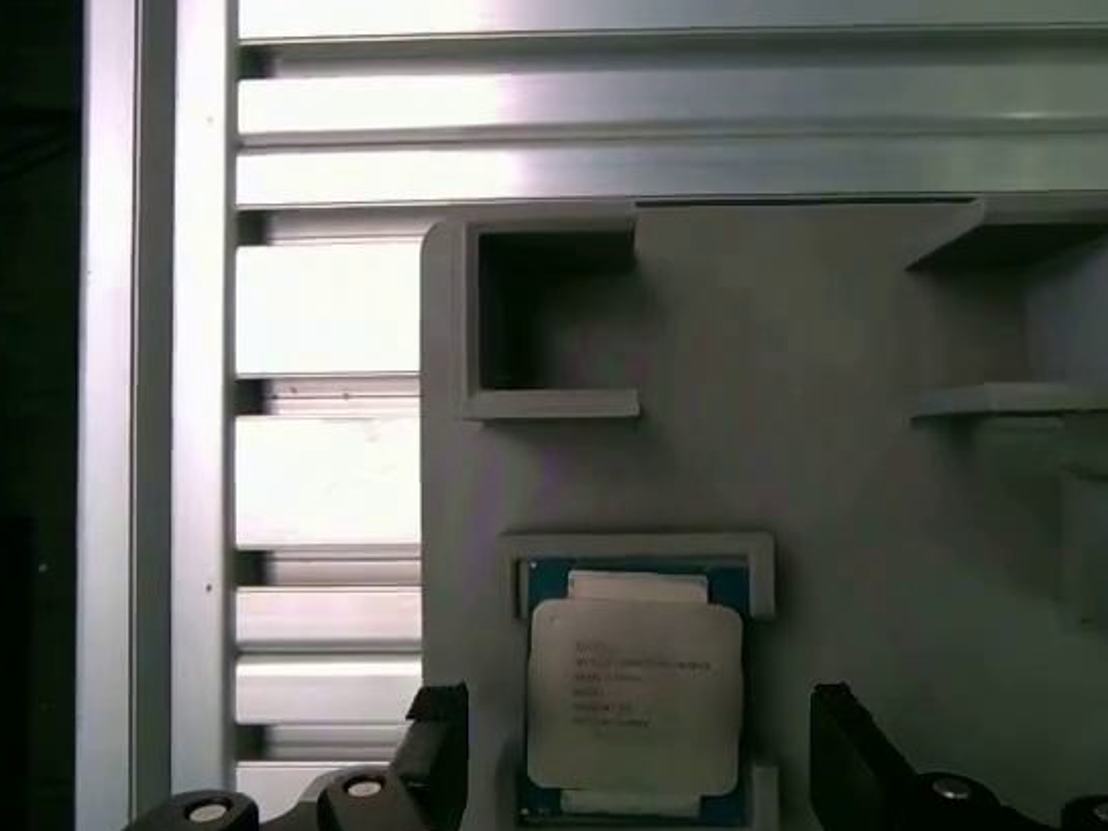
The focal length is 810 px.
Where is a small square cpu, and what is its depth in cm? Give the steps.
Pixel: (636, 689)
Opposite edges: (630, 823), (638, 560)
Size in pixels = √((638 − 630)² + (823 − 560)²) = 263 px
Actual size ≈ 5.5 cm
Distance from the camera = focal length × actual size ÷ size in pixels = 810 × 5.5 ÷ 263 = 16.9 cm
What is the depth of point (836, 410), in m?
0.18
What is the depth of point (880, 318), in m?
0.18
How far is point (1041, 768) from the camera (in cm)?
17.5
